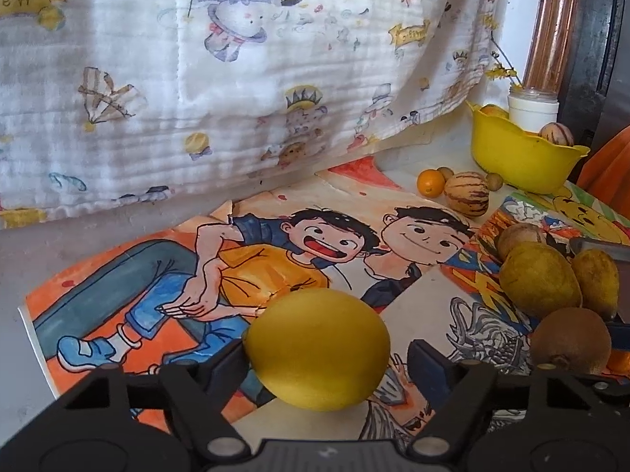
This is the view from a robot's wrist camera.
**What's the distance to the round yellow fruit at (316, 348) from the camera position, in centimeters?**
13 cm

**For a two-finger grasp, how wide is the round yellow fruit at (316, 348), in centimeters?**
6 cm

